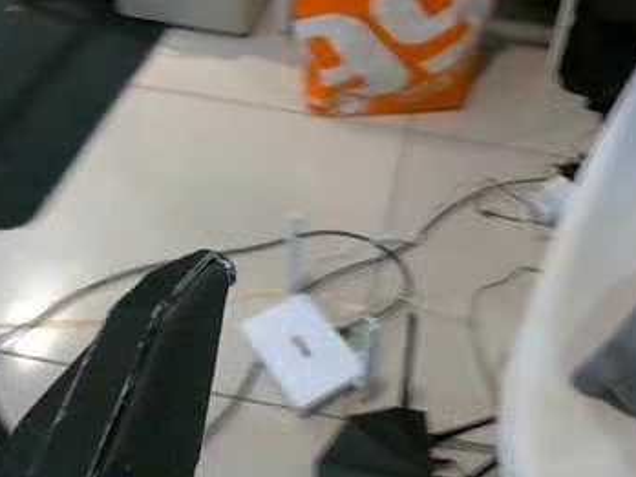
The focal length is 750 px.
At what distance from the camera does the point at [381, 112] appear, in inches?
51.4 in
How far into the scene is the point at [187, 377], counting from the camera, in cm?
9.1 cm
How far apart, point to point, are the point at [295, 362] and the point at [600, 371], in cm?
49.8 cm
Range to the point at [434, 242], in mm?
1126 mm
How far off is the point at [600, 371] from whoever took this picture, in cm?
51.4 cm
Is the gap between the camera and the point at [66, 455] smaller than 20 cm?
Yes
